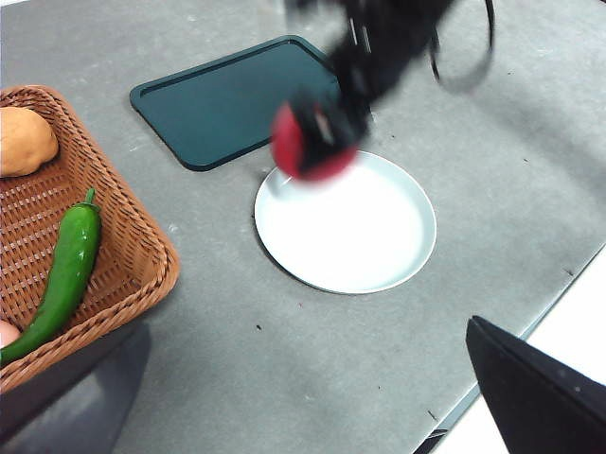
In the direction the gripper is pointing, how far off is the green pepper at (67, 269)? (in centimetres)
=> 21.2 cm
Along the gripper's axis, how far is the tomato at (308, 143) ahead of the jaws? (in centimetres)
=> 27.6 cm
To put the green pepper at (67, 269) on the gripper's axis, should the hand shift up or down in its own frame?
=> Down
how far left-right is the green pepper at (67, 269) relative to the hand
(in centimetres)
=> Left: 19.8 cm
